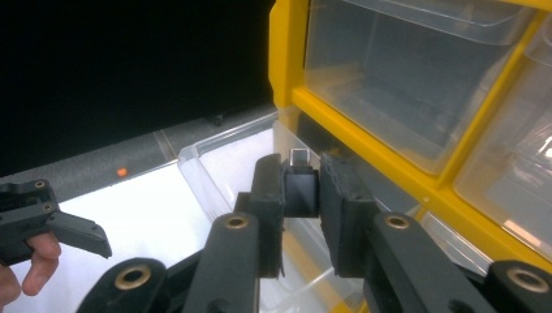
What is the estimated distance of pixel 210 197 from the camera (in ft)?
0.525

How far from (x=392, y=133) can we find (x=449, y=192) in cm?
4.2

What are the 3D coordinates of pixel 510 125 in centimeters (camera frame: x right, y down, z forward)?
(9.2, -1.2, 11.0)

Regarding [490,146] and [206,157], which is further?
[206,157]

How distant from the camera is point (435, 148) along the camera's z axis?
139 mm

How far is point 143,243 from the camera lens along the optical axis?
351 mm

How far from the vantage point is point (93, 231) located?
17.9 cm

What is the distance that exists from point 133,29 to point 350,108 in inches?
42.17

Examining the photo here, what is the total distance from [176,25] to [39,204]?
3.396ft

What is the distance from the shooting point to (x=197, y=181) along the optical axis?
0.170 m

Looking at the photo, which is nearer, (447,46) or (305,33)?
(447,46)

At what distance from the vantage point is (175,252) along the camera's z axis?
344 mm

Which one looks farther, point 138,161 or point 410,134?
point 138,161

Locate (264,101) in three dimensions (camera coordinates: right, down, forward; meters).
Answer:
(-0.056, -0.291, 1.496)

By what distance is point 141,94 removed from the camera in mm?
1154

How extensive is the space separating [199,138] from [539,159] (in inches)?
52.32

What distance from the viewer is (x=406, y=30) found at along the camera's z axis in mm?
133

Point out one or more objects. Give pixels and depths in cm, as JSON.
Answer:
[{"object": "small black block", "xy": [302, 189], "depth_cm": 9.4}]
